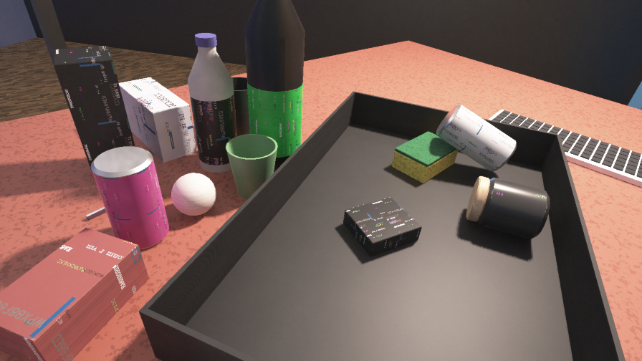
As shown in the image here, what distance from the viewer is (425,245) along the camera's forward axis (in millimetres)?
514

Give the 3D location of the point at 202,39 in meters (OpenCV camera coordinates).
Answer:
(-0.170, -0.202, 0.524)

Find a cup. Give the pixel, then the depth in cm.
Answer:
(251, 167), 53.1 cm

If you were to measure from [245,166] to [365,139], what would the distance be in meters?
0.314

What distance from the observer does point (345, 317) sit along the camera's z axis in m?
0.411

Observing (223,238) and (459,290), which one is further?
(459,290)

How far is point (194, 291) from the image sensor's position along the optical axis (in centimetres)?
38.9

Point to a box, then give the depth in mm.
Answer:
(94, 99), 518 mm

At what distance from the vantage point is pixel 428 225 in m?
0.550

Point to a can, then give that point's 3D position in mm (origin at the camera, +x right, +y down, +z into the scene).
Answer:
[476,138], at (264, -71, 619)

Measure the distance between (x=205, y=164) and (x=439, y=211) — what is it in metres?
0.397

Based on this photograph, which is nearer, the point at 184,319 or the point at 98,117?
the point at 184,319

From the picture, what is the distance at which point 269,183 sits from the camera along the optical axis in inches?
19.46

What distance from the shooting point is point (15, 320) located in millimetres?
325

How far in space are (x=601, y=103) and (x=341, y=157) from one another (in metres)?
0.840

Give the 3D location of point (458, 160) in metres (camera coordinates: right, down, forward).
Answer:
(0.269, -0.038, 0.712)

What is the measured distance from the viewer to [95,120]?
53.3 cm

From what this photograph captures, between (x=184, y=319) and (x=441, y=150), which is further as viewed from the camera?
(x=441, y=150)

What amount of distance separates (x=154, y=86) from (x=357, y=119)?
41.3cm

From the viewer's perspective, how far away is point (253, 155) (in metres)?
0.596
